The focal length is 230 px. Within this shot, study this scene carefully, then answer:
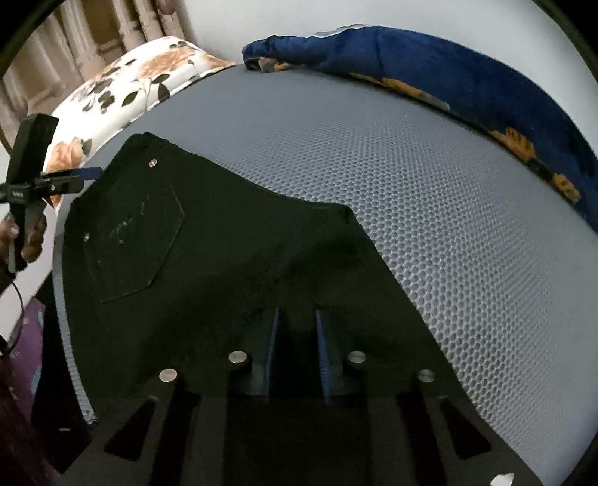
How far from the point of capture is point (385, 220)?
0.530 feet

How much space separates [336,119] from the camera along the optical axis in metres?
0.240

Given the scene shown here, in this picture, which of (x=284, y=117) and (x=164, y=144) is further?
(x=284, y=117)

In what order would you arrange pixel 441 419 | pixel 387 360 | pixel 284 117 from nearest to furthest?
pixel 441 419 → pixel 387 360 → pixel 284 117

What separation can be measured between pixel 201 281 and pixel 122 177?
0.187 meters

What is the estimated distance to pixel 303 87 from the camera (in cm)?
30.7

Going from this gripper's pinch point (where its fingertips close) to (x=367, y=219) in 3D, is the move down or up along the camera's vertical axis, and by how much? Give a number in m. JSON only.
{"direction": "up", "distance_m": 0.061}

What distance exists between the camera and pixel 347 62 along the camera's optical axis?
10.61 inches

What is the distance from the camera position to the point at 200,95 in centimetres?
37.4

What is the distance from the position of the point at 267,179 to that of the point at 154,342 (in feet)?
0.527

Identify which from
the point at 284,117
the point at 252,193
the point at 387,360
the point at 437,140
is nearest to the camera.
the point at 387,360

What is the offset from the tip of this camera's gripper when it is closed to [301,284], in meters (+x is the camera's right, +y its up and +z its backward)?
(0.001, 0.018, -0.001)

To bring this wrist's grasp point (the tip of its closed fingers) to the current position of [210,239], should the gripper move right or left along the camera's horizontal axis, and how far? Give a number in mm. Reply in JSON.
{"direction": "left", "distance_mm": 61}

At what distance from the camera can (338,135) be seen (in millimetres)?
221

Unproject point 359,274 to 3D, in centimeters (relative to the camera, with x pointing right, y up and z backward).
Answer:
(3.6, -1.3, -13.2)

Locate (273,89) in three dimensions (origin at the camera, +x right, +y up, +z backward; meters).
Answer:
(-0.042, 0.275, -0.317)

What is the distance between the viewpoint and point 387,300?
12.1cm

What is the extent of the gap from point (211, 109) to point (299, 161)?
240mm

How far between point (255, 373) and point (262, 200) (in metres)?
0.124

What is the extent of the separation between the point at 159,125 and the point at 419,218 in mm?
460

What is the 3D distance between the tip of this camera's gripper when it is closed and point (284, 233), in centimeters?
5.2

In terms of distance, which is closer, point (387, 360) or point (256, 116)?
point (387, 360)

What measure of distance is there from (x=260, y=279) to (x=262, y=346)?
0.177 feet

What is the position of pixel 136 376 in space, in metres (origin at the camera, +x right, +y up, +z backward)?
(-0.107, -0.082, -0.106)

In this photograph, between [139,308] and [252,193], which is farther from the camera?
[252,193]

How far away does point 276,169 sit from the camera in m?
0.204

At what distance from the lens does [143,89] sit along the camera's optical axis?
1.250 feet
